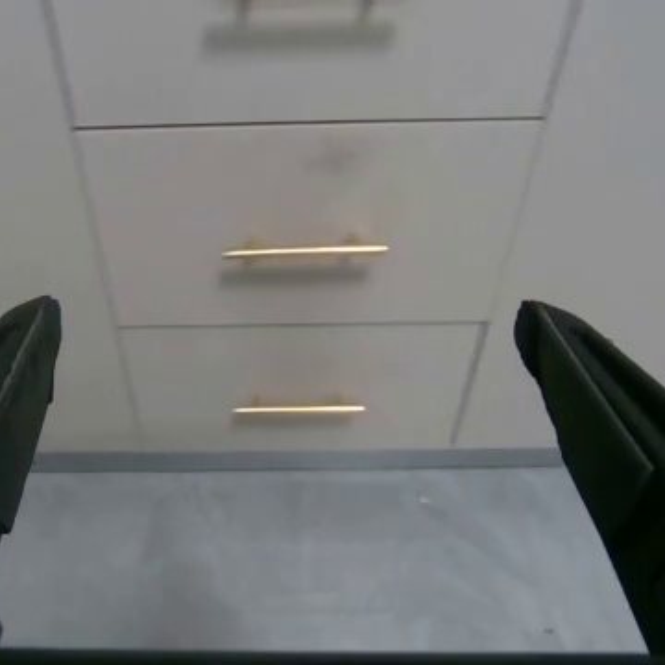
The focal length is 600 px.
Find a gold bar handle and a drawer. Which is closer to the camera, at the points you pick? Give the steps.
Gold bar handle: at (351, 248), depth ≈ 59.6 cm
Drawer: at (174, 61), depth ≈ 48.5 cm
Compare the depths: 48.5 < 59.6
Answer: drawer
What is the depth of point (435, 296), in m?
0.650
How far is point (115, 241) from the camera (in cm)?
60.0
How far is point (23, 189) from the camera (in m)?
0.560
